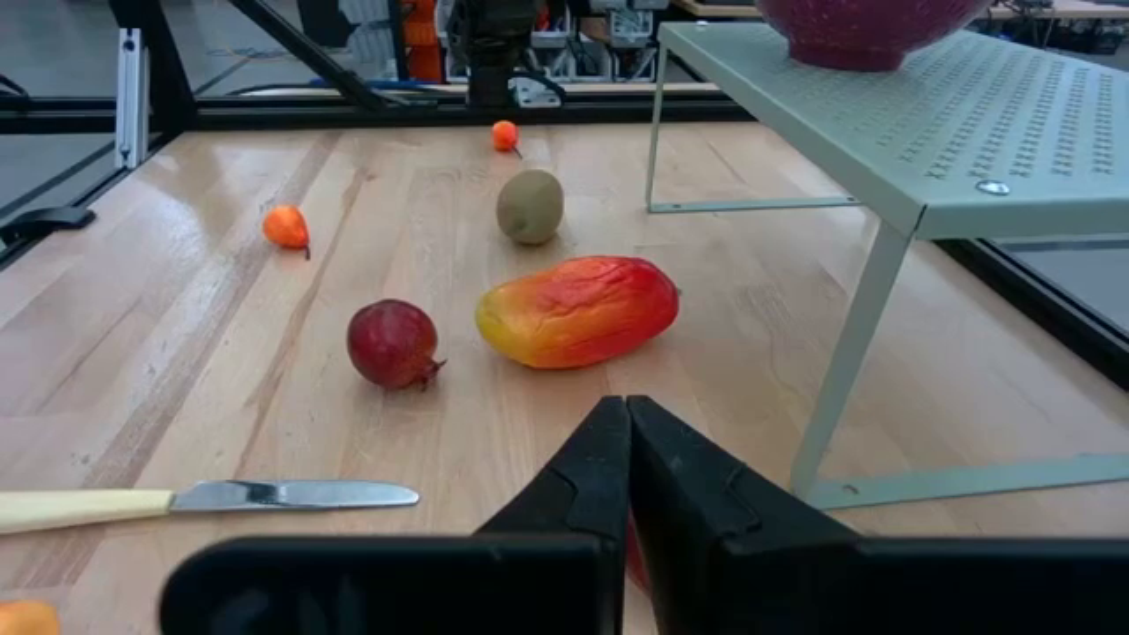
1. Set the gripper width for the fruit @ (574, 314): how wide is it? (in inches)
2.5 inches.
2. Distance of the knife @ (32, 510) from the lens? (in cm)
24.6 centimeters.
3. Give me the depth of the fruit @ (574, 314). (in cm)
31.8 centimeters.
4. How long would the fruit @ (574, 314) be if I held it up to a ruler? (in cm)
11.4 centimeters.
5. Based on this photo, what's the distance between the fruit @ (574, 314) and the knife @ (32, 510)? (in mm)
263 millimeters.
